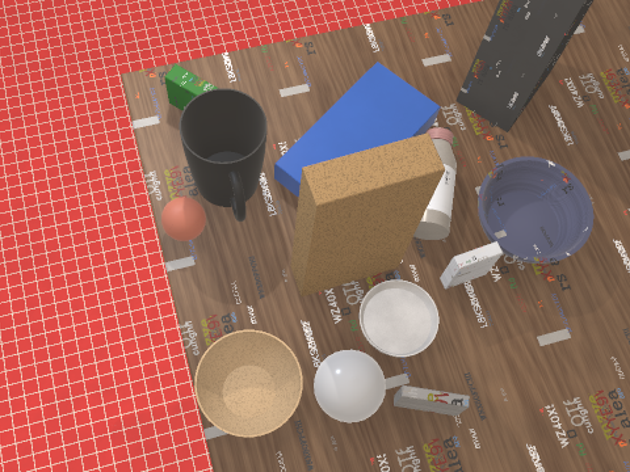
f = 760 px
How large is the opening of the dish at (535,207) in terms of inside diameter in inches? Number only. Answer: 4.4
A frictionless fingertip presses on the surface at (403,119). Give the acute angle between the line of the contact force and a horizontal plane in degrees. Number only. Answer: 90
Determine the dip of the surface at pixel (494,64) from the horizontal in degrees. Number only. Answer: 90
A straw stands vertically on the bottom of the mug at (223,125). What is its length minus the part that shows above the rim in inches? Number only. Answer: 4.3
